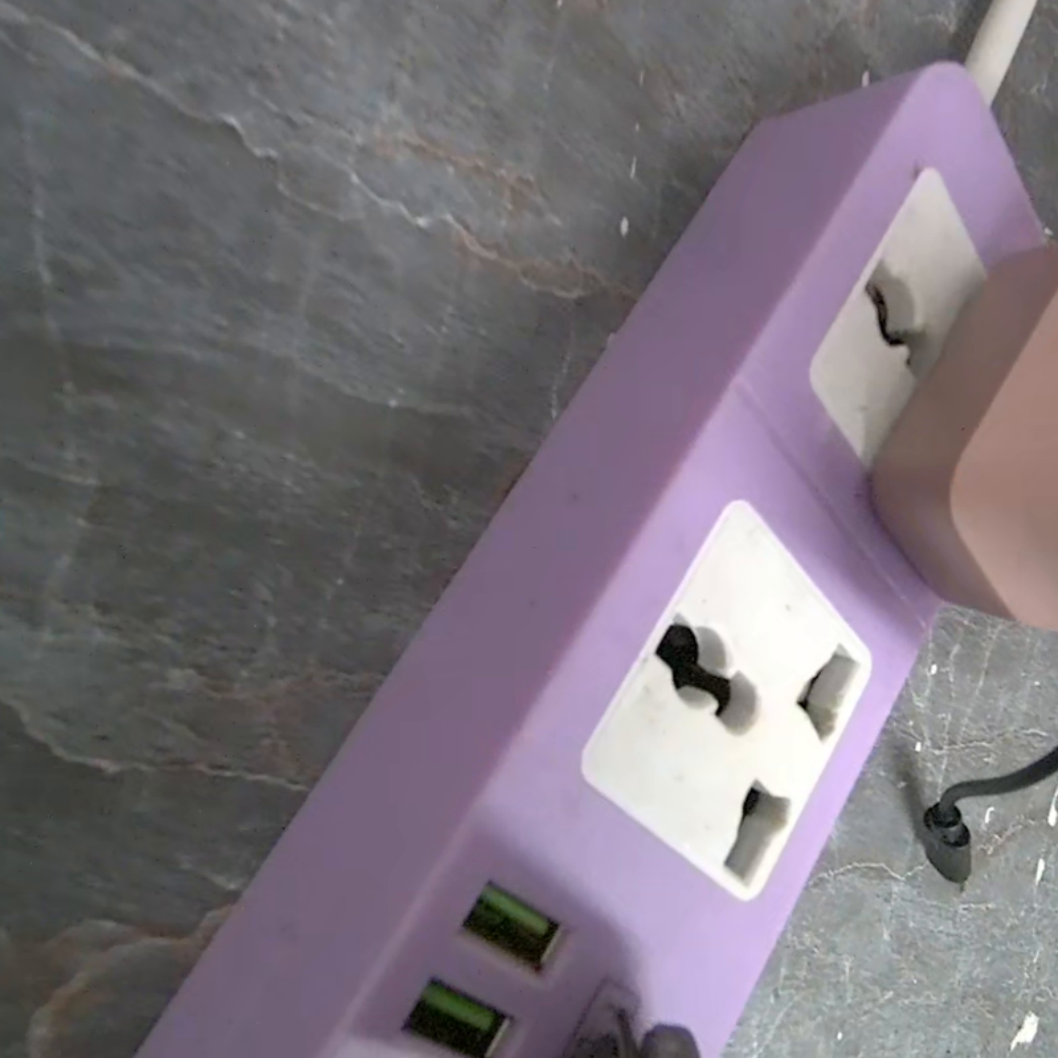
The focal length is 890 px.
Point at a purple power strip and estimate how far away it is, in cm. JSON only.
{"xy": [450, 804], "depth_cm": 8.5}
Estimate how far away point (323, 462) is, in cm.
10.0
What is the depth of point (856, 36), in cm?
14.2
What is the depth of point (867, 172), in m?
0.104
